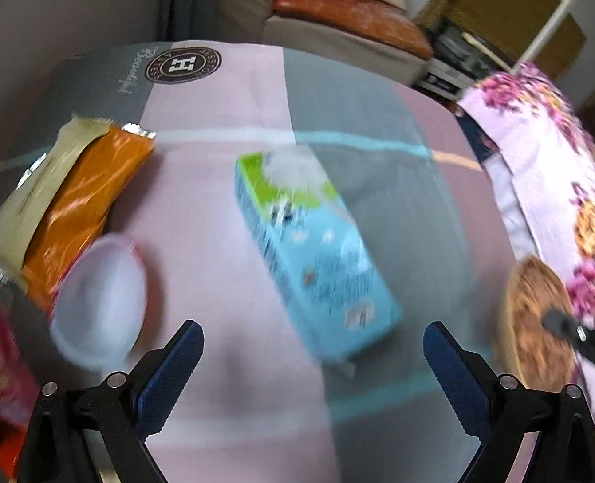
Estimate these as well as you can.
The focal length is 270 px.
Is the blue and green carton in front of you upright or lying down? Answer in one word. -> Lying
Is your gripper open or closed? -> My gripper is open, with its two fingers spread apart.
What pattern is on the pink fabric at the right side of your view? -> Flowers
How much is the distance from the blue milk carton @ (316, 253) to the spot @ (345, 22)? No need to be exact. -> roughly 94 cm
